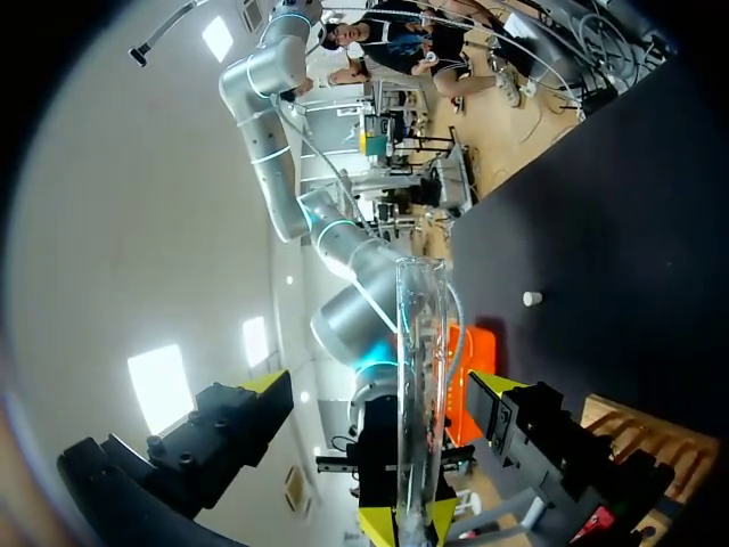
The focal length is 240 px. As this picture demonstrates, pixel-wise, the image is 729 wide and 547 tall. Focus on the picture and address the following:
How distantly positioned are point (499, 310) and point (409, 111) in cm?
441.3

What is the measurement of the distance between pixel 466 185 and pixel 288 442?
443.2 cm

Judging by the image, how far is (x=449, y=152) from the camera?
2161 millimetres

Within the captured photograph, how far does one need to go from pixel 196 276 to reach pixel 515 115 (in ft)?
9.565

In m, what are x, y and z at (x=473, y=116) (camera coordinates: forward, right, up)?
(1.664, 0.868, 1.517)

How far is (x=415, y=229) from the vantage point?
4.823 meters

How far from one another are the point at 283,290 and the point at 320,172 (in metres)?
3.231

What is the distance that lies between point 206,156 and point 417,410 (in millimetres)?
2920

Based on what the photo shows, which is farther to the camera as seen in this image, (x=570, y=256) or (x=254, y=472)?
(x=254, y=472)

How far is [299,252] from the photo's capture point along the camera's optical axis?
5.191m

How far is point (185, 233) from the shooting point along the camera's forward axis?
1657 millimetres

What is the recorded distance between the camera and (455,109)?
1972 mm

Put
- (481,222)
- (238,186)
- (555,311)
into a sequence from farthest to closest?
(238,186) > (481,222) > (555,311)

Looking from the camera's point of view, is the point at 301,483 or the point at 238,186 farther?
the point at 301,483

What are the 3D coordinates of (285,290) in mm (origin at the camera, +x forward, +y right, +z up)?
(4149, -1645, -86)

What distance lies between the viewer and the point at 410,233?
538.5 cm

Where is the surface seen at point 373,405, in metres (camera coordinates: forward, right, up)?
(0.236, -0.004, -0.128)

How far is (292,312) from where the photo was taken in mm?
4447

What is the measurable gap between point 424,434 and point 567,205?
0.319m

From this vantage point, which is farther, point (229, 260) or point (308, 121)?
point (308, 121)

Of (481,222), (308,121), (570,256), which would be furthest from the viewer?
(308,121)

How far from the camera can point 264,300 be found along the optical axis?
135.79 inches

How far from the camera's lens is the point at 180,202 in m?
1.546
